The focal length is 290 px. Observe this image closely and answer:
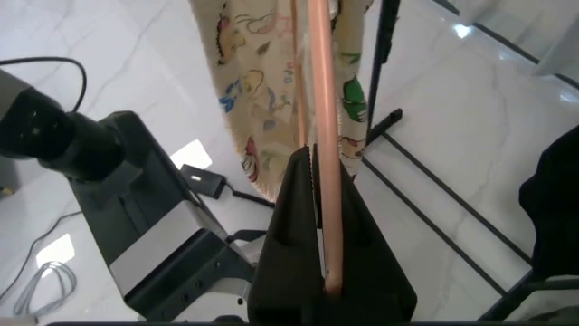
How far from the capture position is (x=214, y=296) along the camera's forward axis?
0.368m

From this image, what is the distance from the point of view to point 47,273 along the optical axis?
122.9 centimetres

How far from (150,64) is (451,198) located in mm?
1612

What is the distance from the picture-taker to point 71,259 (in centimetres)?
123.2

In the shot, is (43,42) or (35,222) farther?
(43,42)

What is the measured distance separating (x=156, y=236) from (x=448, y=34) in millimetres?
1558

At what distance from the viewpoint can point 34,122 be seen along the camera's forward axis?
0.335 meters

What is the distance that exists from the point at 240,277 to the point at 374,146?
3.204ft

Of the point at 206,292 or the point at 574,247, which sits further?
the point at 574,247

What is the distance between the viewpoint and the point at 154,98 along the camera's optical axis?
150.7 cm

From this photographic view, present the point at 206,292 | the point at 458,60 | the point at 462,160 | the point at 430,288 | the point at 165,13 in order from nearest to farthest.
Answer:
the point at 206,292 → the point at 430,288 → the point at 462,160 → the point at 458,60 → the point at 165,13

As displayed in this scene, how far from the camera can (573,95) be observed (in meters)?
1.173

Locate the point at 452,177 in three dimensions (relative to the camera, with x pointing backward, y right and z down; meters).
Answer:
(-1.126, 0.642, 0.049)

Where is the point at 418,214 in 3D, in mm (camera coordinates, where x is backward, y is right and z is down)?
(-1084, 489, 185)

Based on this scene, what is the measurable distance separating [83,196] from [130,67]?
4.717 ft

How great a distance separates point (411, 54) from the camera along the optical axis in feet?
4.544

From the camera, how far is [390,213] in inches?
43.52

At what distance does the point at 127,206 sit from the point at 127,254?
7.0cm

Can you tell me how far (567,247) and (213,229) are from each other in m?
0.680

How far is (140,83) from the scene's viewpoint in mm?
1563

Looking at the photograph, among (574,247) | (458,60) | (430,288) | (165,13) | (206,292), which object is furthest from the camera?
(165,13)

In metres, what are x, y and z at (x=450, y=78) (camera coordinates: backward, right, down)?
(-1.299, 0.735, -0.385)

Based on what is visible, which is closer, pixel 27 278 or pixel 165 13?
pixel 27 278
